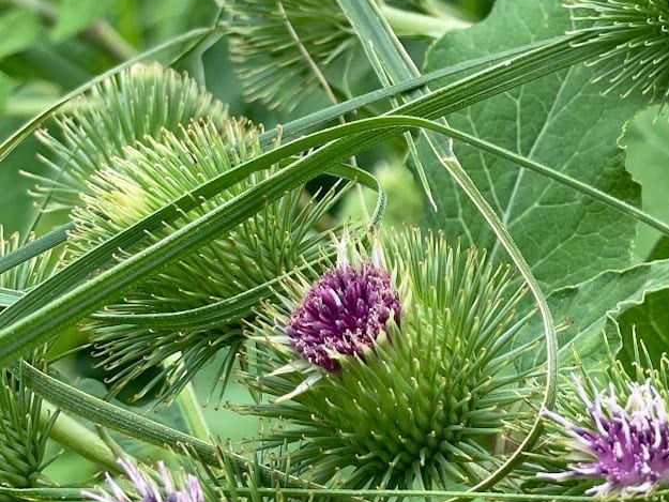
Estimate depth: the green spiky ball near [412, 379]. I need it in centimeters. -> 19.5 centimeters
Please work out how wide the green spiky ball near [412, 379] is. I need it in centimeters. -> 3.2 centimeters
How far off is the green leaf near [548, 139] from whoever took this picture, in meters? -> 0.231 meters
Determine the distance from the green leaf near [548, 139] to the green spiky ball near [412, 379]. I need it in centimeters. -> 5.1 centimeters
